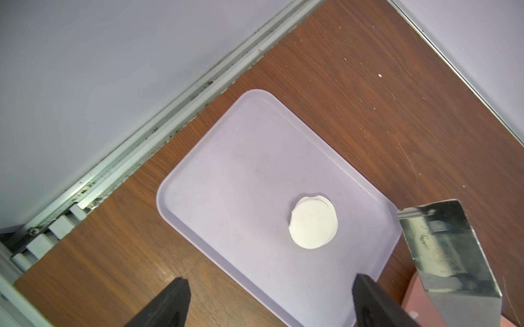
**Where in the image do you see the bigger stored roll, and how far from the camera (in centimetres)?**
No bigger stored roll in view.

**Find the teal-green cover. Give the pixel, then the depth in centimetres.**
No teal-green cover in this image.

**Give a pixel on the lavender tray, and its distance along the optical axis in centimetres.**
column 226, row 170, 27.0 cm

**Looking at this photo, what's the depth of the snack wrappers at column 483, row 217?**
Snack wrappers not found.

